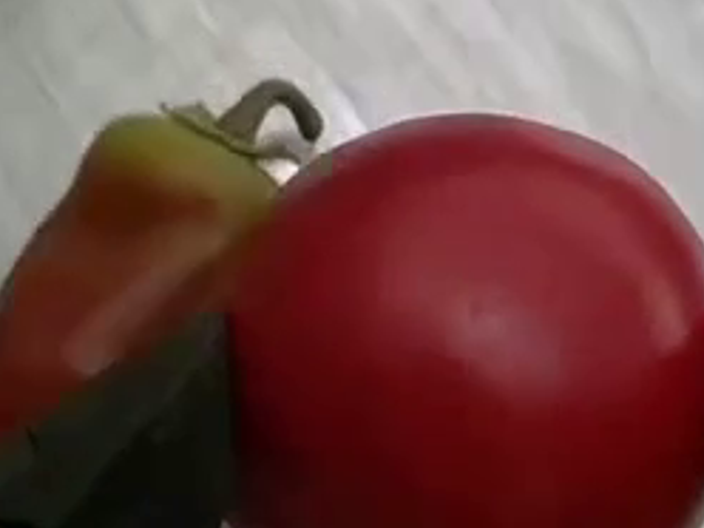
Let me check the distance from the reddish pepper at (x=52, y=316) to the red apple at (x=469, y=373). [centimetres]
7.3 cm
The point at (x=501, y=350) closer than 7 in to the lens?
yes
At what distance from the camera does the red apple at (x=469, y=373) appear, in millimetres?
90 mm
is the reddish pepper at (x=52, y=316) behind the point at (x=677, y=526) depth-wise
yes
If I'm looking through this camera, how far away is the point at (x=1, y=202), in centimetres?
17.4 cm
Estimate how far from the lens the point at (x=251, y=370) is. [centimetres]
9.9 cm
